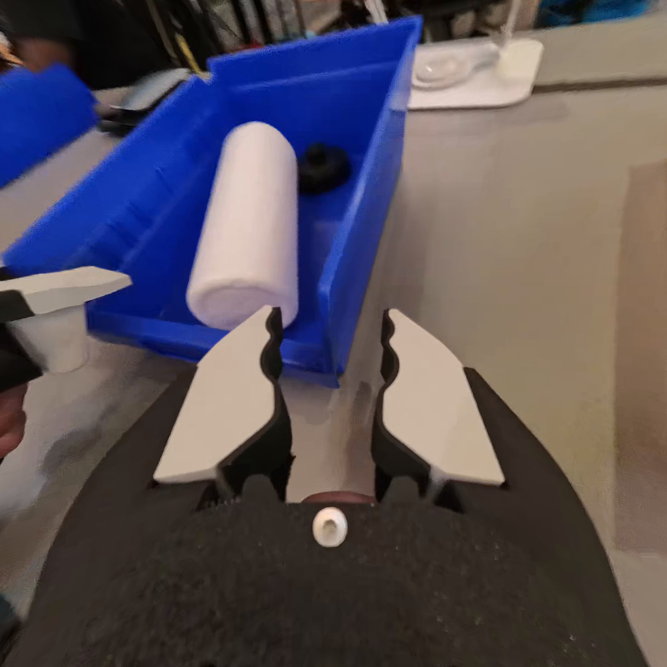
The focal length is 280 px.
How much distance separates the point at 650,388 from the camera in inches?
6.02

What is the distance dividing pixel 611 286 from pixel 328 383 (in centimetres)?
20.0

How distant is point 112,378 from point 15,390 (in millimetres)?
65

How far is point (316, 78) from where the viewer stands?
0.272 metres

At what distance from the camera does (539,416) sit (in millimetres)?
158

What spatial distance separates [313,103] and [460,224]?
0.200m

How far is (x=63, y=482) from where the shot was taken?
19.9cm

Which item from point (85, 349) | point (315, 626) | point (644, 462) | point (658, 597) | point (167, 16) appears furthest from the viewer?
point (167, 16)

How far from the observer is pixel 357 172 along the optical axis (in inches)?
12.16

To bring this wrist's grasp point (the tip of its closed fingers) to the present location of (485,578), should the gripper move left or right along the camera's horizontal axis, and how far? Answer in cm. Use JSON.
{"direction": "right", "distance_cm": 2.4}

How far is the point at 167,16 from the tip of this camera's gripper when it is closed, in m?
1.430

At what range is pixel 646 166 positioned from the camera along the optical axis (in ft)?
0.758

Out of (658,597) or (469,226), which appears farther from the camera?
(469,226)

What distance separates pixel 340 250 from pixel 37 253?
20.9 cm

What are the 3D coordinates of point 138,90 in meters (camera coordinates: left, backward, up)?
(0.376, -0.539, 0.468)

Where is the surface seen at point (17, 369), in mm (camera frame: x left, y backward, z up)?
(174, -154, -20)

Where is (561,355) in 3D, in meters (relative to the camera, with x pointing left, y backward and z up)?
(-0.140, -0.171, -0.013)

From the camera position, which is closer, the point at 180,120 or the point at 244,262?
the point at 244,262

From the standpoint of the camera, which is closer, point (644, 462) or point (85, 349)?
point (644, 462)

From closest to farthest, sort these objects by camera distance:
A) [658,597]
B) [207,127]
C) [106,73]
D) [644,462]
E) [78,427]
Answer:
[658,597], [644,462], [78,427], [207,127], [106,73]

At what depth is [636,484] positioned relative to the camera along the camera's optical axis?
0.135 m

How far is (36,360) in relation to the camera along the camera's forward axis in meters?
0.165

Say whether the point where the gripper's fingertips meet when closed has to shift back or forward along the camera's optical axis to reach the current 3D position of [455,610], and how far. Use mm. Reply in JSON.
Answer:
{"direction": "back", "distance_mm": 102}

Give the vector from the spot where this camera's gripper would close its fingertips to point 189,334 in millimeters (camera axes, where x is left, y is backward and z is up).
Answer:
(88, -30, -11)

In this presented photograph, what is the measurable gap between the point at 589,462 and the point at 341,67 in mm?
359

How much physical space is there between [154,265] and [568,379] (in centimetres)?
32.3

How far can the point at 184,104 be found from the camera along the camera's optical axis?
0.865 ft
